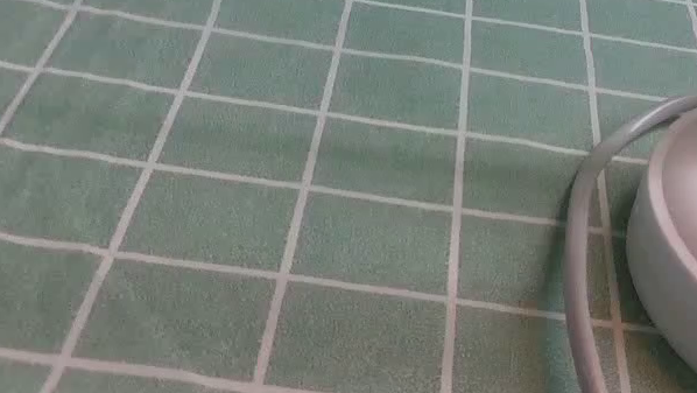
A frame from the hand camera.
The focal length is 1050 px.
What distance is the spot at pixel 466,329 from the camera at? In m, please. 0.317 metres.
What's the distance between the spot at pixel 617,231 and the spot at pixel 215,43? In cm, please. 18.1 centimetres.
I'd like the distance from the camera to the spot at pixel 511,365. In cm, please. 30.8 centimetres.
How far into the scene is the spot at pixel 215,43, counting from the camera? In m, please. 0.431 metres.
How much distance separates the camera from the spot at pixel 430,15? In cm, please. 45.9 centimetres.
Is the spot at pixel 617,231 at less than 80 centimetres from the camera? Yes.
